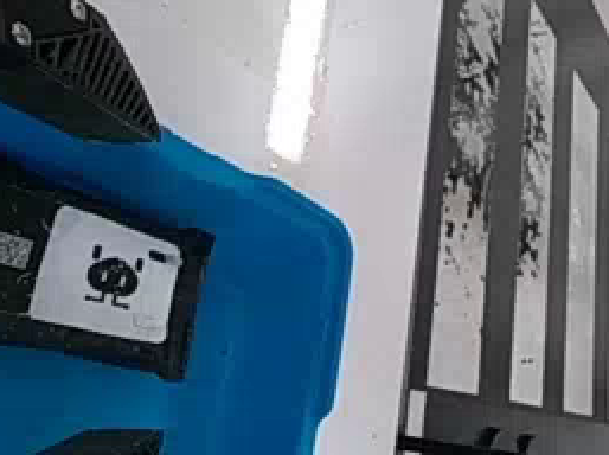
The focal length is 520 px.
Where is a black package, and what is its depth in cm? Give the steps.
Position in the image: (55, 273)
Edges: (34, 346), (68, 189)
Apparent size = sqrt((68 - 34)^2 + (346 - 189)^2) = 161 px
Real size: about 7.6 cm
Depth = focal length * real size / apparent size = 520 * 7.6 / 161 = 24.5 cm
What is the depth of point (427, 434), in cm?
184.6
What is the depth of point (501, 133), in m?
2.480
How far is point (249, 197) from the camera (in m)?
0.282
